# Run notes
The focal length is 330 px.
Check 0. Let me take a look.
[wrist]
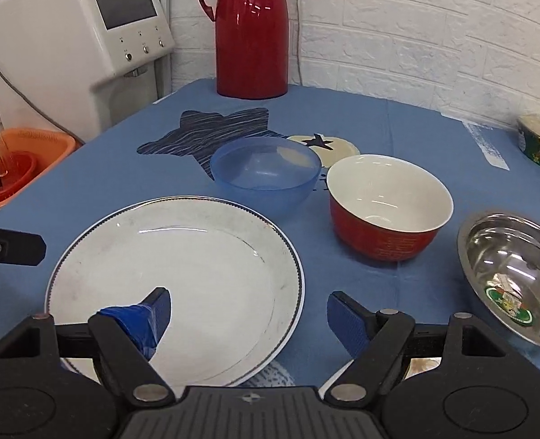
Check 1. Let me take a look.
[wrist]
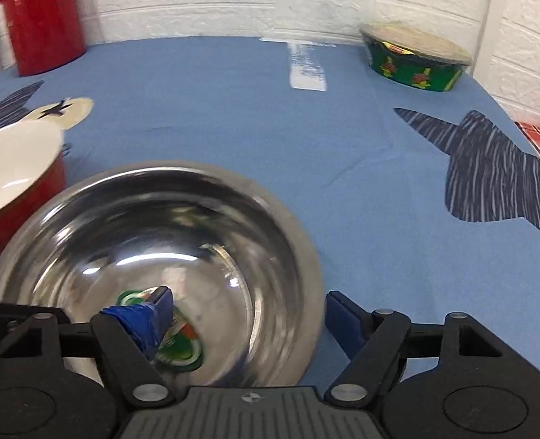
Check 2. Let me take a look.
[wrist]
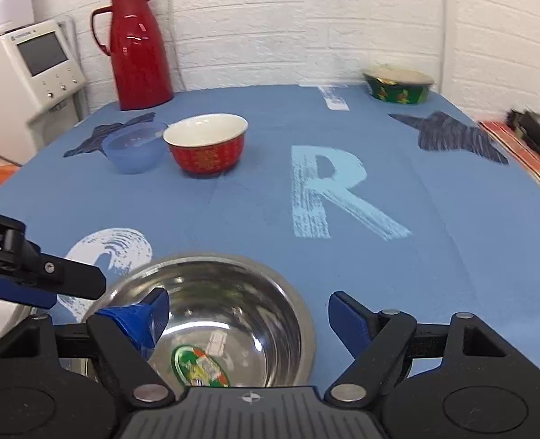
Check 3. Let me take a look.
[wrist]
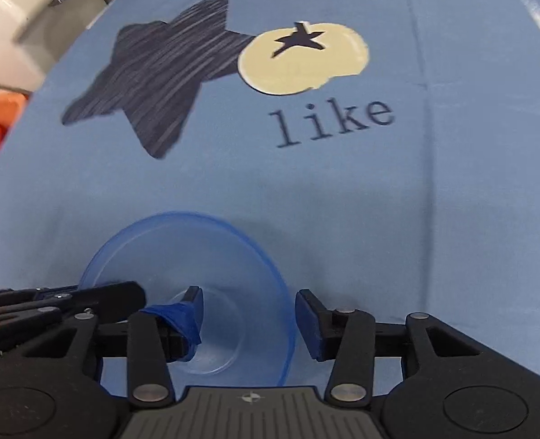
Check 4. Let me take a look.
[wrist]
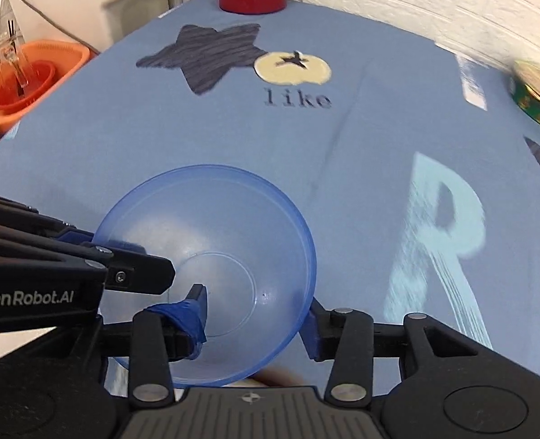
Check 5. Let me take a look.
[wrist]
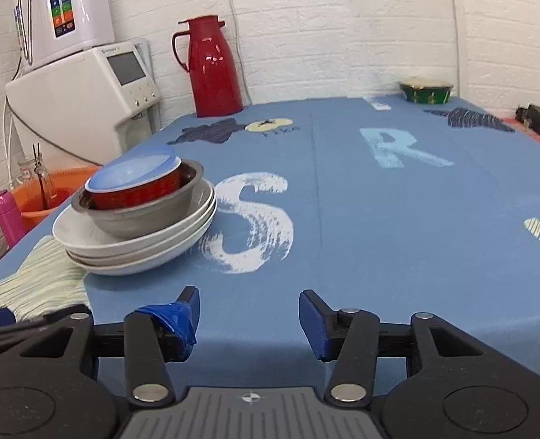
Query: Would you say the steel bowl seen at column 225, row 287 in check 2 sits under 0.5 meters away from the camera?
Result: Yes
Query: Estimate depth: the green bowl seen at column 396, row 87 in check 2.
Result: 0.617 meters
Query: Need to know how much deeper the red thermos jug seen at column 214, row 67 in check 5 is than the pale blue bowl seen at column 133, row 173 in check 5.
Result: 0.524 meters
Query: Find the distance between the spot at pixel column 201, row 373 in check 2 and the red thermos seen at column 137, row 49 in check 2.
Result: 0.706 meters
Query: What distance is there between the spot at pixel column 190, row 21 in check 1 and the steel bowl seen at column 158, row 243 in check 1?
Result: 0.470 meters
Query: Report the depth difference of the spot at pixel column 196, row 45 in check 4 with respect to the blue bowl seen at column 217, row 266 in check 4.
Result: 0.310 meters
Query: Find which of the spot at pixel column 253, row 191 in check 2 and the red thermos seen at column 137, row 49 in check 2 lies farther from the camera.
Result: The red thermos seen at column 137, row 49 in check 2
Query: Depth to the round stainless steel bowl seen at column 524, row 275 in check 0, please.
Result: 0.230 meters
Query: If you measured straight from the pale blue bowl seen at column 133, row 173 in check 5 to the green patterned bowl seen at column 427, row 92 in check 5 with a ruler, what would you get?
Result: 0.760 meters
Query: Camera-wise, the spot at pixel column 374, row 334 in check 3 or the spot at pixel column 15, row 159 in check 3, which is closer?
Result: The spot at pixel column 374, row 334 in check 3
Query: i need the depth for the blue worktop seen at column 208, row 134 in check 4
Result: 0.359 meters
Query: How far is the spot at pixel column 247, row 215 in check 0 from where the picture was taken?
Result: 0.265 meters
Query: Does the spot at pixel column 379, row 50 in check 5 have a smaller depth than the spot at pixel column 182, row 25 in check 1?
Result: No
